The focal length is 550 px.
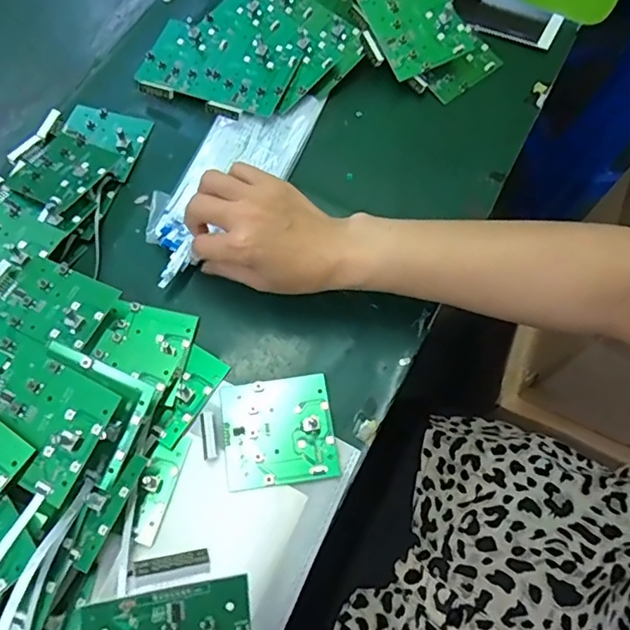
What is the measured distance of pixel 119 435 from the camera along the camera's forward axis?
1.191 ft

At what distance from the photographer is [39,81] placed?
0.55 m

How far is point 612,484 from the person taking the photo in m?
0.41

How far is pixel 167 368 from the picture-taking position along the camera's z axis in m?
0.40

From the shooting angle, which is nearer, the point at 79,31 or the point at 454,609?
the point at 454,609

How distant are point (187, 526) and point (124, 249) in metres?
0.23

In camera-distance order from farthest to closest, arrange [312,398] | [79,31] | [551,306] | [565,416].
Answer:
[565,416]
[79,31]
[312,398]
[551,306]

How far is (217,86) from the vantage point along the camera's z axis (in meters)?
0.52

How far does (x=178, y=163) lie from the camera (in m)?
0.49

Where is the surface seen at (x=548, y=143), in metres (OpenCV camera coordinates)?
(0.501, -0.372, 1.200)

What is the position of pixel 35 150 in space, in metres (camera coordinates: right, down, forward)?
(-0.256, -0.151, 0.484)

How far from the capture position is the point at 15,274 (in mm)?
410

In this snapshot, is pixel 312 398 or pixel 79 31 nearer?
pixel 312 398

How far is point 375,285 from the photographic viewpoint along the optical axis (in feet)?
1.28

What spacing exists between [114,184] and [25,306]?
0.482 feet

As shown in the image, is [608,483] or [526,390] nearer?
[608,483]

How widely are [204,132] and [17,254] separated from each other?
8.01 inches

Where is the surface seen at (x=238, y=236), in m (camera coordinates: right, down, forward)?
(-0.052, -0.054, 0.371)

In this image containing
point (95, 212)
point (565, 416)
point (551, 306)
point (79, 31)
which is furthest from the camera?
point (565, 416)

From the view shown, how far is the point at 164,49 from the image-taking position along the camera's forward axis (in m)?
0.54

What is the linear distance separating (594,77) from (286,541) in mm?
1064

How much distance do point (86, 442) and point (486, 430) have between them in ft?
1.14

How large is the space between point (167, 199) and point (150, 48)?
185 millimetres
